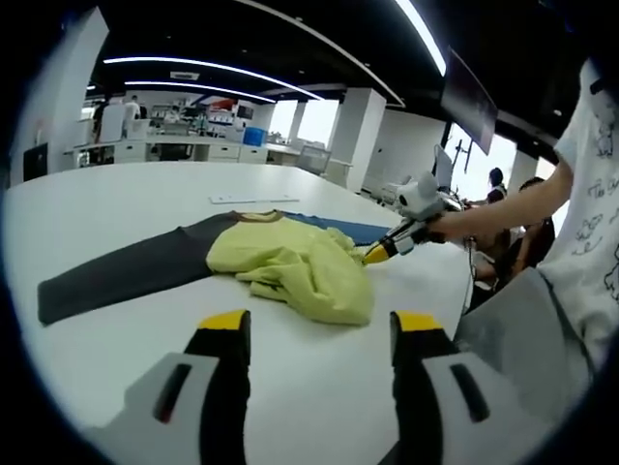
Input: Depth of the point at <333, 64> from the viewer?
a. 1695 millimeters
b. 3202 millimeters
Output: b.
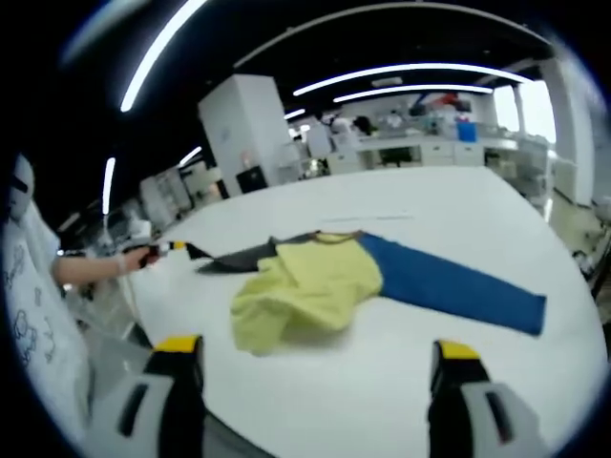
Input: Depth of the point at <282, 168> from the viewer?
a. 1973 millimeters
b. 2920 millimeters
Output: b.
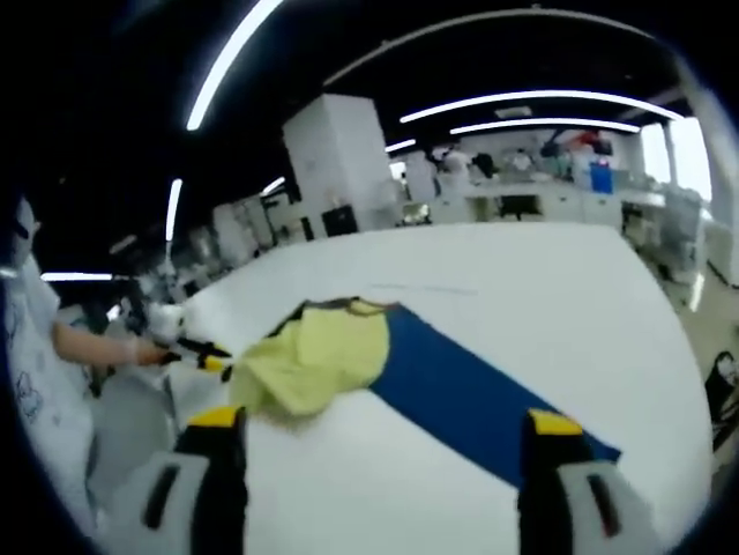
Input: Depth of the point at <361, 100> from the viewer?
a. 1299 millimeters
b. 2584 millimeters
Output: b.
